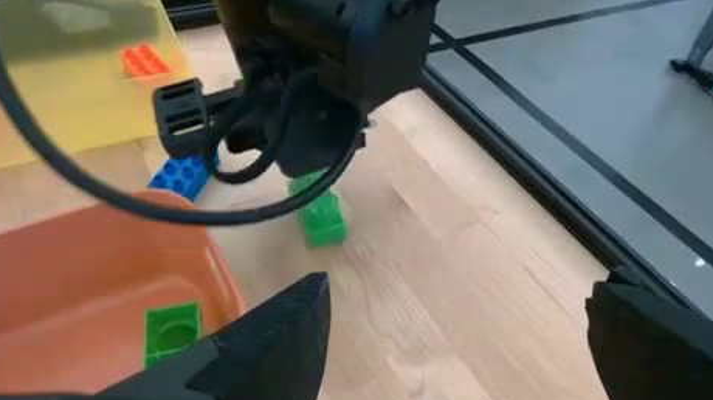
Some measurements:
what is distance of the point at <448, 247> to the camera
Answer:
41.3 cm
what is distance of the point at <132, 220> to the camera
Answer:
32.9 cm
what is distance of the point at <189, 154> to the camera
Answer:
33.7 cm
